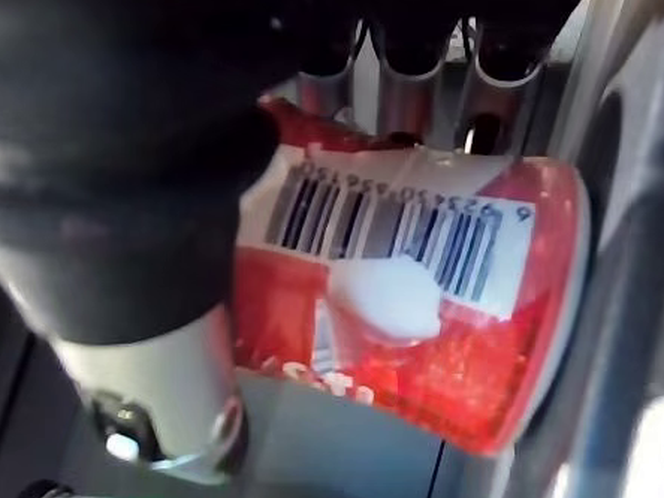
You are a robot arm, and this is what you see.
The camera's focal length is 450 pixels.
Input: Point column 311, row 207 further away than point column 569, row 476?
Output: Yes
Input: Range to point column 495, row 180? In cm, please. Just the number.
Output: 9.0
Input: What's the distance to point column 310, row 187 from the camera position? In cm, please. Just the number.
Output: 9.6
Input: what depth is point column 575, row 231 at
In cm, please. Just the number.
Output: 8.3
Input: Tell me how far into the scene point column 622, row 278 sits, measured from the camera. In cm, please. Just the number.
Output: 6.7
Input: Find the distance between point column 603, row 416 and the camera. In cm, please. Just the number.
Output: 6.5
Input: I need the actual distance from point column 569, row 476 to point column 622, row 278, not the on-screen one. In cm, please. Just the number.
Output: 3.0
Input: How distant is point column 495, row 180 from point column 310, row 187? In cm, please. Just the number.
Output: 3.8
